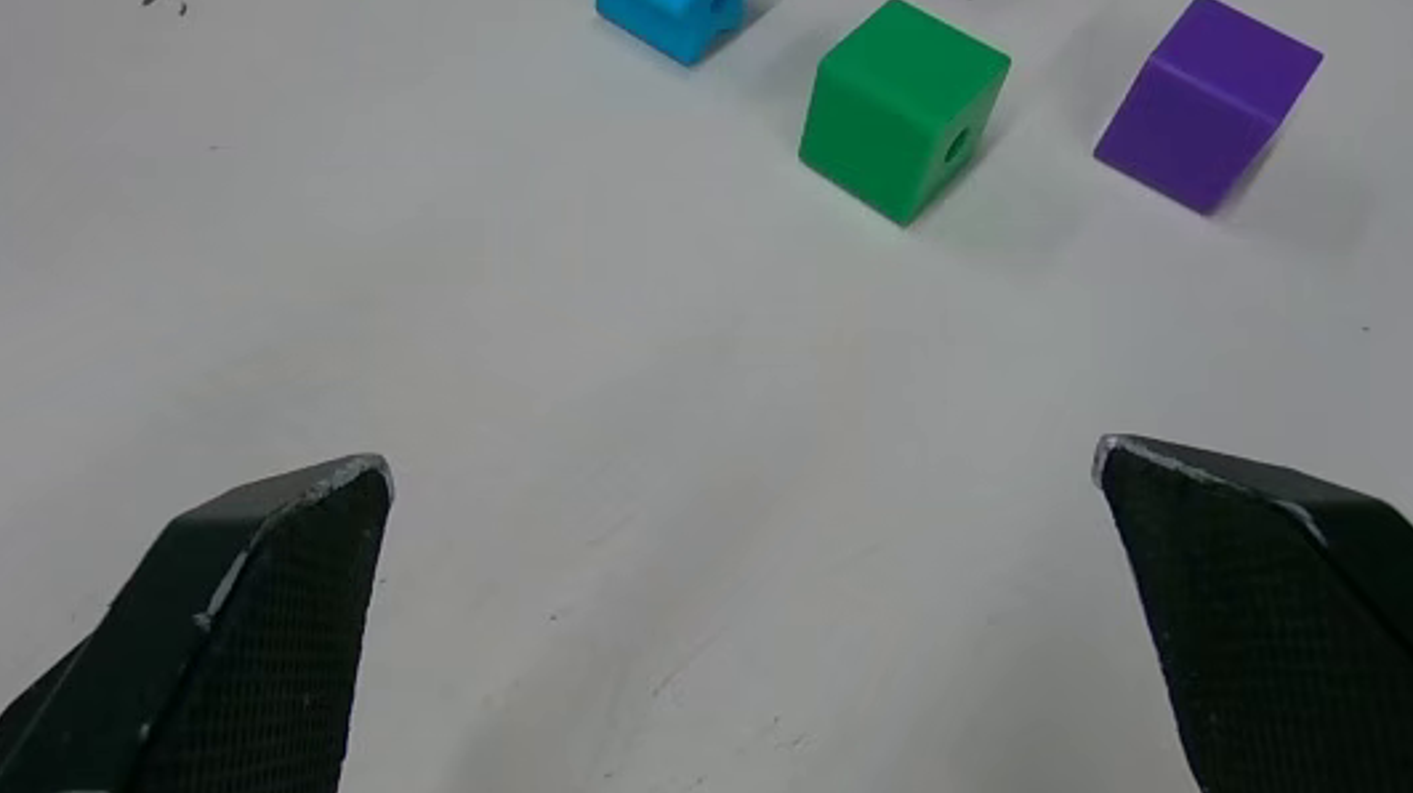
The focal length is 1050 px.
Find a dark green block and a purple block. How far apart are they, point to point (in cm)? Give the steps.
Dark green block: at (903, 99), depth ~ 20.3 cm
Purple block: at (1222, 81), depth ~ 20.7 cm
Offset across the image ~ 6.6 cm
Depth offset = 20.7 - 20.3 = 0.4 cm
Straight-line distance = sqrt(offset across the image**2 + depth offset**2) = sqrt(6.6**2 + 0.4**2) = 6.6 cm
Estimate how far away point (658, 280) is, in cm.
20.4
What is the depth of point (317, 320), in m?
0.195
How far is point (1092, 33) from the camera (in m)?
0.252
